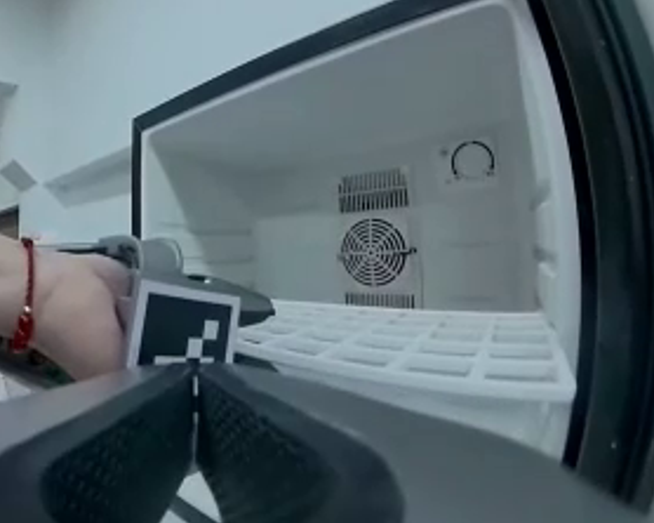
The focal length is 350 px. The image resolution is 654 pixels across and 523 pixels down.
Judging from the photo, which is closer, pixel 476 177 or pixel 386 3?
pixel 386 3

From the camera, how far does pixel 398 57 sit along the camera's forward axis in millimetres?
250

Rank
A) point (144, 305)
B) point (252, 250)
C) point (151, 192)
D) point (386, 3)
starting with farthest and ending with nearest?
1. point (252, 250)
2. point (151, 192)
3. point (386, 3)
4. point (144, 305)

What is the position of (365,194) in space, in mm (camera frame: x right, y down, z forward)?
(50, -82, 460)

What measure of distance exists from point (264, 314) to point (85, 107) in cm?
172.0

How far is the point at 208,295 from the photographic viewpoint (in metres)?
0.127

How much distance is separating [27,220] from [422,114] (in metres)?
2.373

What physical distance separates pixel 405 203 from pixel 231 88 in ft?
0.807

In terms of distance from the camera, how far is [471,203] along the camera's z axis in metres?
0.407

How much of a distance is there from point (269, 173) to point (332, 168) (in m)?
0.100

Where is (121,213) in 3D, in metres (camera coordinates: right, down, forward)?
(-0.934, -0.205, 1.441)

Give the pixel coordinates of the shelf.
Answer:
(419, 352)

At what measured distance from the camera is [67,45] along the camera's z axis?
4.638 ft

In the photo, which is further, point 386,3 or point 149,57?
point 149,57

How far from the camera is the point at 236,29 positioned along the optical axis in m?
0.911

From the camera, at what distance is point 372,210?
0.457m

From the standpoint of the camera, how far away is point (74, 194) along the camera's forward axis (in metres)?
1.651

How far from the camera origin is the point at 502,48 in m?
0.234
